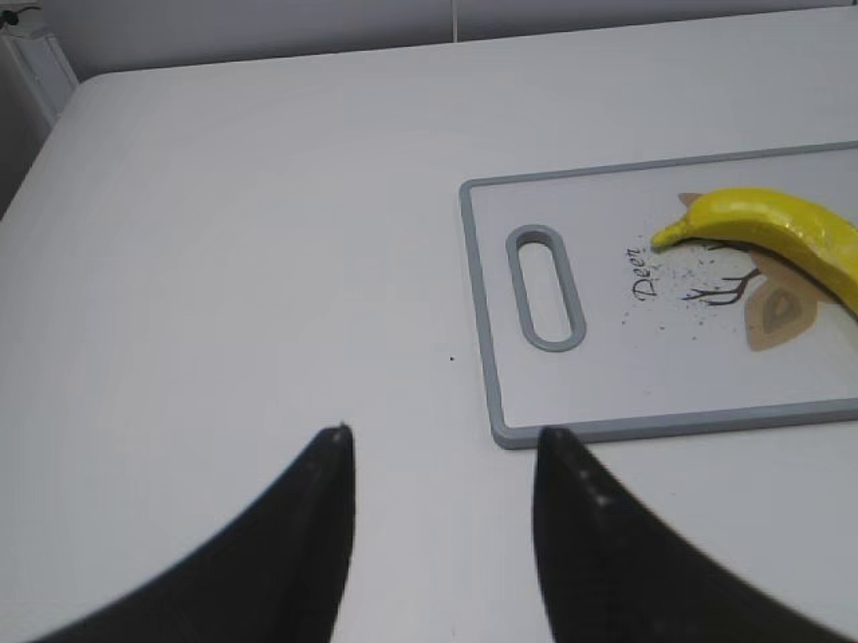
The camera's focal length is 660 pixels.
In the picture, is the handle further left or further right than the banana?
Options: right | left
left
Is the handle narrow enough for gripper fingers that max out at 8 cm?
Options: Yes | No
Yes
